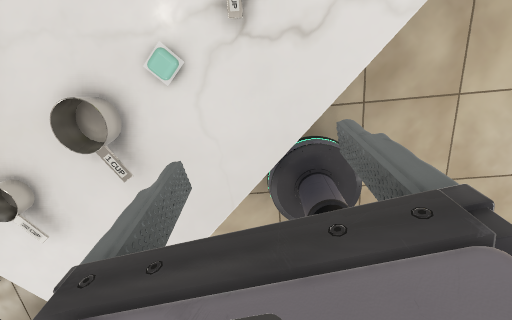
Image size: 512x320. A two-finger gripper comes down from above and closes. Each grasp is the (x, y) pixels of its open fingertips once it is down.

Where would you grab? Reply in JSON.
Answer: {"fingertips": [[88, 156], [94, 134]]}

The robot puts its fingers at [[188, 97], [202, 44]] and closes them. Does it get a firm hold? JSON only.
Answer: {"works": false, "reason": "misses"}

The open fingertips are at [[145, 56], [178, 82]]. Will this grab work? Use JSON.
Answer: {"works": true}

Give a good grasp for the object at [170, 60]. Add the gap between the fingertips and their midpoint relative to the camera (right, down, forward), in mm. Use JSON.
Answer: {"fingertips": [[146, 50], [182, 79]], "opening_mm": 65, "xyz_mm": [-135, -141, 386]}

